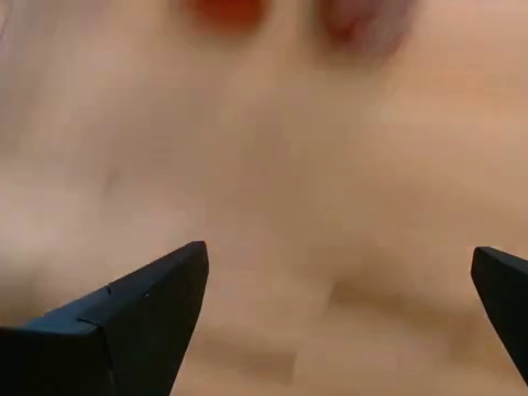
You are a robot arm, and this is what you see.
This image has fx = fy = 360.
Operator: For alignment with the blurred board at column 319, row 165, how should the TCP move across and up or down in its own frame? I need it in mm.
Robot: 9 millimeters to the left, 41 millimeters down
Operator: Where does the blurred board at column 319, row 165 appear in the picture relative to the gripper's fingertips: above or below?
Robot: above
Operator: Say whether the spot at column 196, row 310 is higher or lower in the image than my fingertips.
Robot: lower
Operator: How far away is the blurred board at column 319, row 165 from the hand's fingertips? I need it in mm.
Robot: 259 millimeters
